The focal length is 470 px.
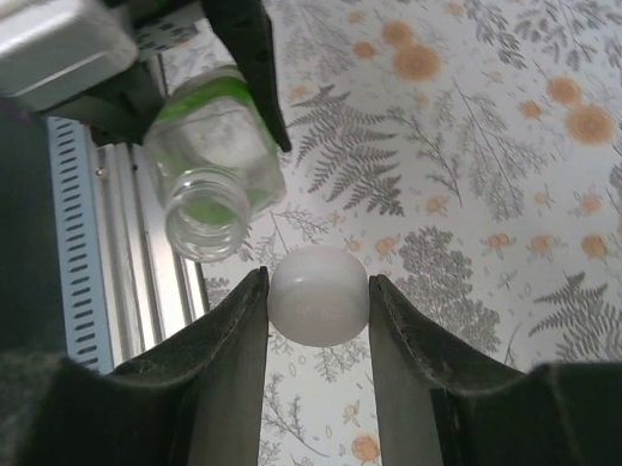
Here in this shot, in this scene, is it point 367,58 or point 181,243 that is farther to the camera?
point 367,58

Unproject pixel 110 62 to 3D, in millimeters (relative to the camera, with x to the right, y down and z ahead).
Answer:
(-59, -50, 139)

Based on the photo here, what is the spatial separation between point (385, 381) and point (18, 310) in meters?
0.449

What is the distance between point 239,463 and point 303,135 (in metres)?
0.392

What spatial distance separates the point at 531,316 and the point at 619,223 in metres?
0.114

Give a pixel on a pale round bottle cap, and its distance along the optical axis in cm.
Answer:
(319,295), 13.5 cm

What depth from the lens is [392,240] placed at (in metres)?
0.416

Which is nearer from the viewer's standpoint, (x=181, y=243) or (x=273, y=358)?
(x=181, y=243)

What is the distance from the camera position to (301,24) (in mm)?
505

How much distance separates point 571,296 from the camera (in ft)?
1.242

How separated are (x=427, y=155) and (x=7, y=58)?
1.195ft

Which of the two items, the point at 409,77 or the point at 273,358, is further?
the point at 409,77

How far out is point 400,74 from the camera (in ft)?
1.534

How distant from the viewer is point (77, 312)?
1.441 ft

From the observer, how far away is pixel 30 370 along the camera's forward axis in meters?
0.035

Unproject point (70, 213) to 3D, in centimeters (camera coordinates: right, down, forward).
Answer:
(-23.9, -1.9, 47.3)

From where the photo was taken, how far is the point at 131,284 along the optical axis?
440 mm

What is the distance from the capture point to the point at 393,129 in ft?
1.474
